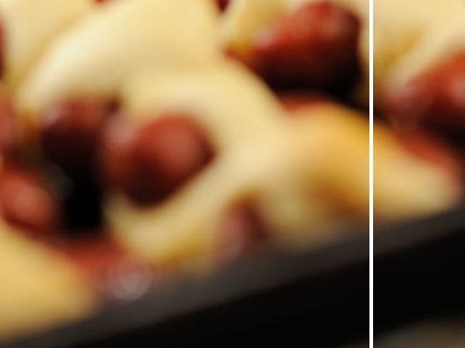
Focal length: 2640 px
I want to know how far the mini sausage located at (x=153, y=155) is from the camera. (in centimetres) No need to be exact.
44

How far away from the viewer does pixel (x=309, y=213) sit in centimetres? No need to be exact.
43

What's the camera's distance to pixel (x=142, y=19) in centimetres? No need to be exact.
46

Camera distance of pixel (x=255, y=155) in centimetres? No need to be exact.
43

